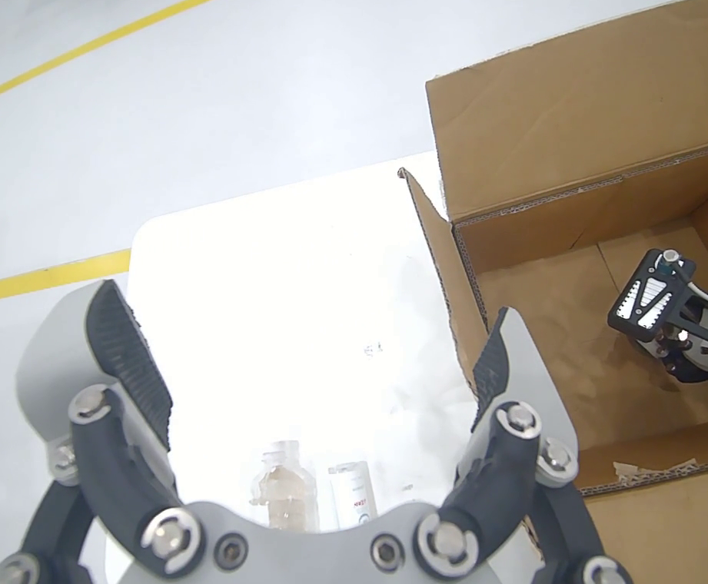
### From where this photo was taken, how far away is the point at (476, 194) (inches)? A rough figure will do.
13 in.

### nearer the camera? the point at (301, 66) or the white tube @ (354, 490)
The white tube @ (354, 490).

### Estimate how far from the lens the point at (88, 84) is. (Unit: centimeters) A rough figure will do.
175 cm.

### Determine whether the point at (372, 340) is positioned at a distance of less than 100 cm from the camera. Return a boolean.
True

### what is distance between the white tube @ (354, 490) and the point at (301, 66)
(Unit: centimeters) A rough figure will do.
159 cm.

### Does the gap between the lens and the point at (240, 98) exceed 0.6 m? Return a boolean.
True

